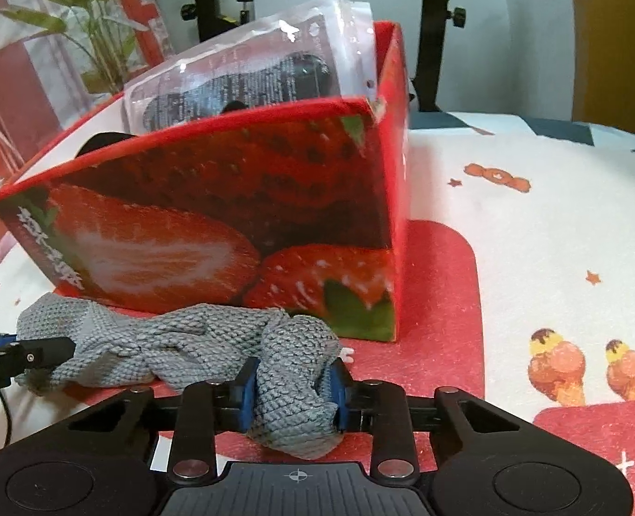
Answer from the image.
Distance from camera: which is greater, the surface at column 220, row 325 or the surface at column 454, row 135? -> surface at column 454, row 135
Does the surface at column 501, row 205 lie farther from the camera than the surface at column 210, row 343? (Y/N) -> Y.
From where the camera is, is the surface at column 113, row 438 the more distant one compared to the surface at column 566, row 429? (Y/N) -> N.
What depth would a depth sensor at the camera report for the surface at column 536, row 327? [inches] -> 6.6
Work out how far the surface at column 113, row 438 is from the surface at column 454, row 135. [inches] -> 15.3
I want to know how far the surface at column 566, row 429 is from the surface at column 501, row 205. [inches] -> 6.8
Report the point-to-point distance between the surface at column 210, row 343 and the surface at column 536, row 327. [inches] -> 6.9
